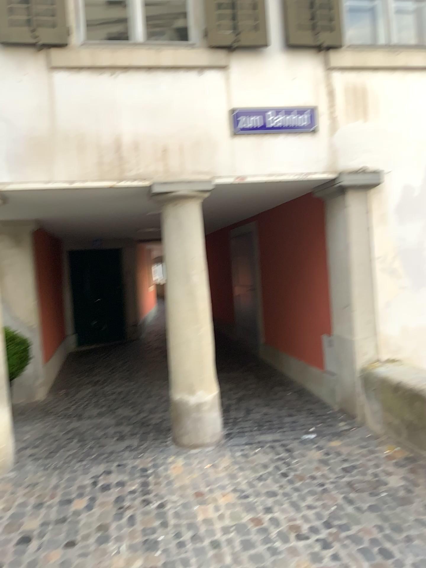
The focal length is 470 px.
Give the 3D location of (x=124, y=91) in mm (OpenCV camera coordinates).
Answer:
(-726, -1551, 3838)

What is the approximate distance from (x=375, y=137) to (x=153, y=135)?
6.53ft

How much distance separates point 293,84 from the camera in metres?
4.12

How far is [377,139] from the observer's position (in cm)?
427

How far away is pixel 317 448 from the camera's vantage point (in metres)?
3.84

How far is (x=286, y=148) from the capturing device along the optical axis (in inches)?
162

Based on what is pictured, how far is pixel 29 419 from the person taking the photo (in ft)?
15.9

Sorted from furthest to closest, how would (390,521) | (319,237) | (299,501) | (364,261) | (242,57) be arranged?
(319,237) → (364,261) → (242,57) → (299,501) → (390,521)

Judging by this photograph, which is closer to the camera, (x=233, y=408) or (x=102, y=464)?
(x=102, y=464)

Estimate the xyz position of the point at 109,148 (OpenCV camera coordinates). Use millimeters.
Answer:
(-847, -1076, 3814)

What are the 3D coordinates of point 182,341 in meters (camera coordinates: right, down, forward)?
(-0.27, 0.50, 3.98)

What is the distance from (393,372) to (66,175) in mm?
3152

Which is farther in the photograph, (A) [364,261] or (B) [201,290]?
(A) [364,261]

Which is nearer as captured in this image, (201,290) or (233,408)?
(201,290)

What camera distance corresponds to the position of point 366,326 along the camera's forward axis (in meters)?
4.31

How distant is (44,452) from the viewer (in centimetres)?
404

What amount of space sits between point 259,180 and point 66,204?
179cm

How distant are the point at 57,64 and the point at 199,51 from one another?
1.15 metres

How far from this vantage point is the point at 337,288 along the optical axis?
174 inches

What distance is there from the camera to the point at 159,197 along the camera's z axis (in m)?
4.15

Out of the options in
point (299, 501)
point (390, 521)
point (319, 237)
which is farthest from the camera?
point (319, 237)

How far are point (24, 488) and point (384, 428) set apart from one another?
280 cm

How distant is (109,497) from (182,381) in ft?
3.57
